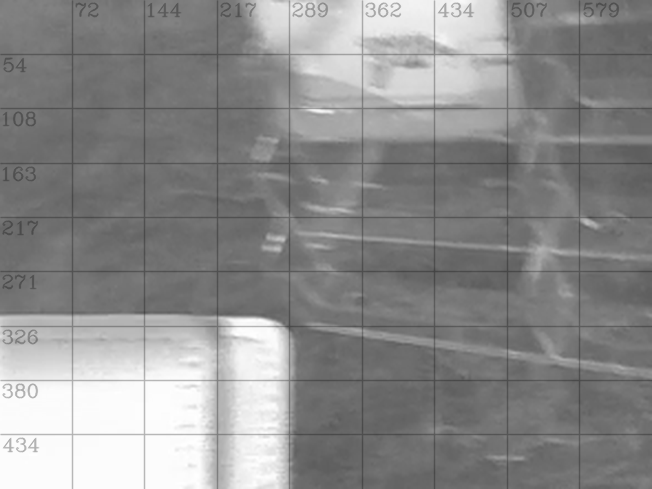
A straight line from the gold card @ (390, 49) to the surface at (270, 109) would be 14.8 centimetres long.
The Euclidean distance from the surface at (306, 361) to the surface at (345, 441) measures 3.7 centimetres.
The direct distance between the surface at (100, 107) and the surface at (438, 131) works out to 26.9 centimetres.
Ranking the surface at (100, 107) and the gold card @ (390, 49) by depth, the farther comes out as the surface at (100, 107).
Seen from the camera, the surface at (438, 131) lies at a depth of 26.5 centimetres.
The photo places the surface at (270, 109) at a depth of 40.0 centimetres.
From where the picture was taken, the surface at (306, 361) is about 31.1 centimetres away.
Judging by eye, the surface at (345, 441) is 28.4 centimetres from the camera.
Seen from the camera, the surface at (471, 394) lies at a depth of 26.7 centimetres.
